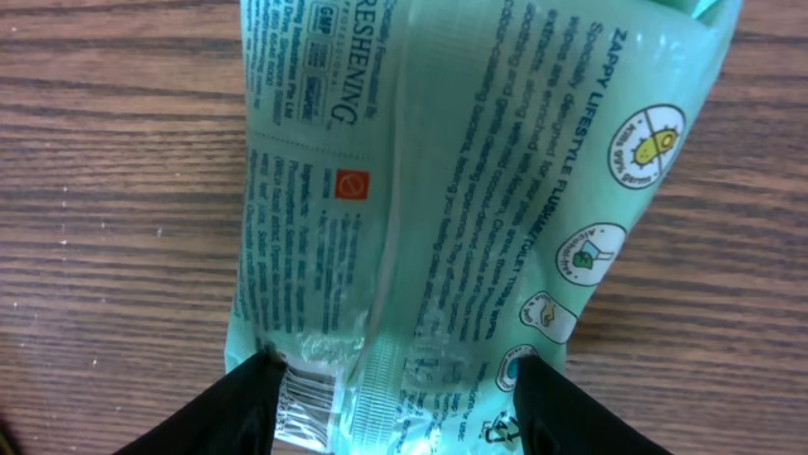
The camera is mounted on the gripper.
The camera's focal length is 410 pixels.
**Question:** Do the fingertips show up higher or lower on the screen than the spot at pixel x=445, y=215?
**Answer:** lower

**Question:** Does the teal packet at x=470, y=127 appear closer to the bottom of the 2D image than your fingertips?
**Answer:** no

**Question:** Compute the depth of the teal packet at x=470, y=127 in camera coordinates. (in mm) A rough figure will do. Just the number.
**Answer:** 76

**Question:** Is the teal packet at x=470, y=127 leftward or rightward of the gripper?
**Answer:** right

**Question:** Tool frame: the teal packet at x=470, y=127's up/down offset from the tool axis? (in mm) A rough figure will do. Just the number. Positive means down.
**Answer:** -56

